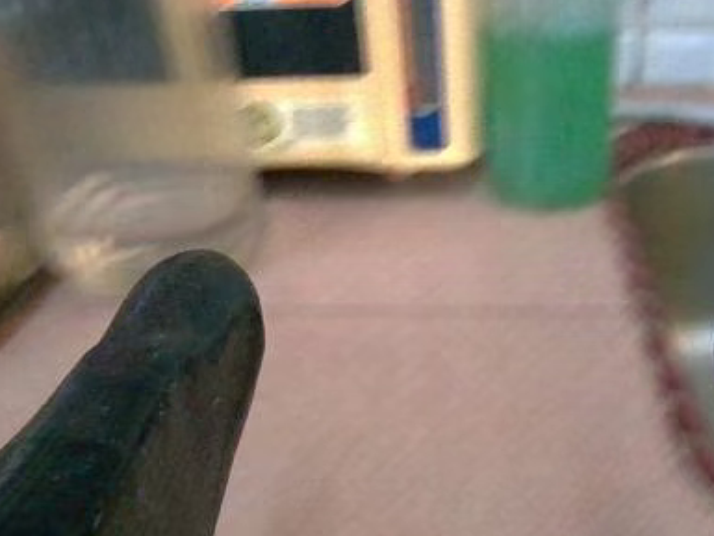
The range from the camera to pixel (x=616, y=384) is 9.3 inches.
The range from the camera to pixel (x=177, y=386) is 2.9 inches.
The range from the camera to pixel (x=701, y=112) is 16.2 inches.
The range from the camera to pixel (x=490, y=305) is 11.2 inches.
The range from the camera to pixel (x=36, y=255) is 12.1 inches.
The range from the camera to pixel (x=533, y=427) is 8.9 inches.
